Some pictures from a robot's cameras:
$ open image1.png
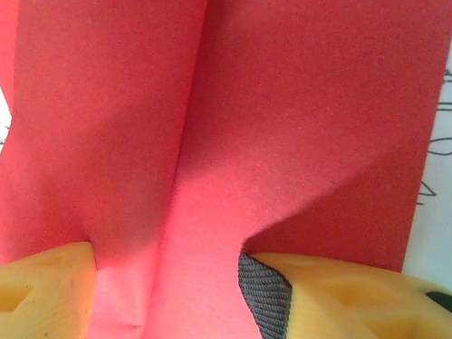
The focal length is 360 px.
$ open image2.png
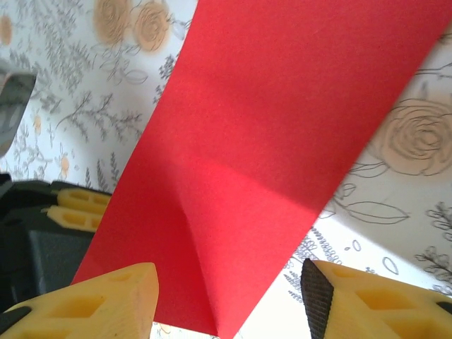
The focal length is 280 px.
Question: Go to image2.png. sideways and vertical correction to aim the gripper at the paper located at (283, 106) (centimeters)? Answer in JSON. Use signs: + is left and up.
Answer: {"left_cm": -2.2, "up_cm": 4.7}

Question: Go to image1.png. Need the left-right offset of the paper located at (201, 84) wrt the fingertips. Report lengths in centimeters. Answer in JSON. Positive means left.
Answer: {"left_cm": -0.4}

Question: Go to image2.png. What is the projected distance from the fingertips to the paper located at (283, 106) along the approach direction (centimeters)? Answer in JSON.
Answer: {"answer_cm": 4.7}

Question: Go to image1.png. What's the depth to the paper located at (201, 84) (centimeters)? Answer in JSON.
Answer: {"answer_cm": 7.1}

